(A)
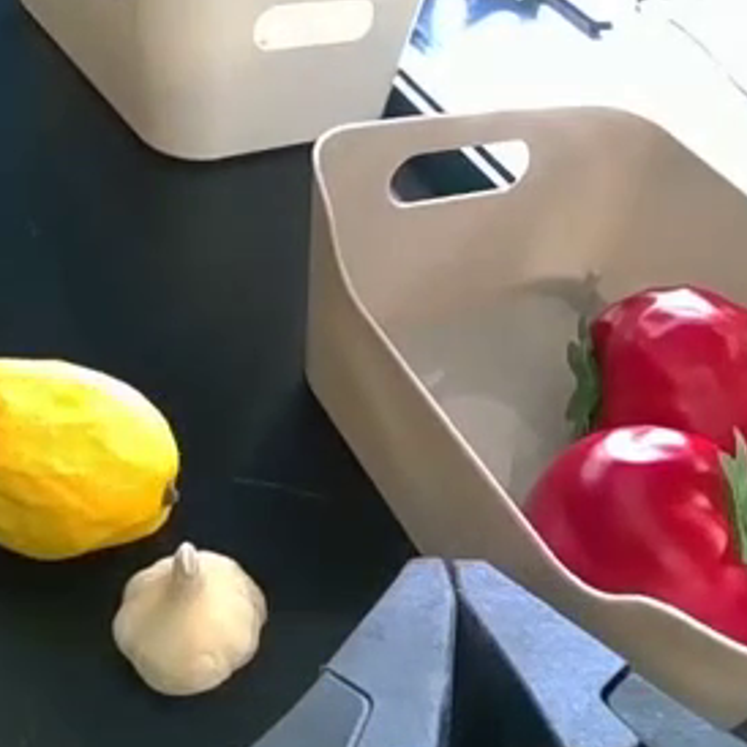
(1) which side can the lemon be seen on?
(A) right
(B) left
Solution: B
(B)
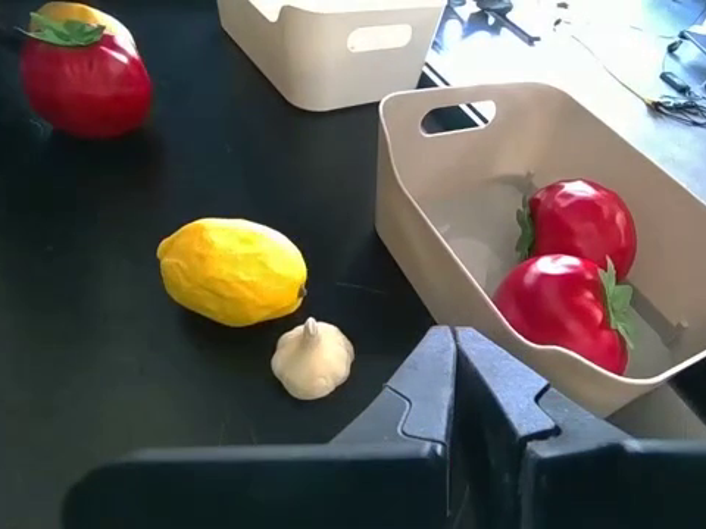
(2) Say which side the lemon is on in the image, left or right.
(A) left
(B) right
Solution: A
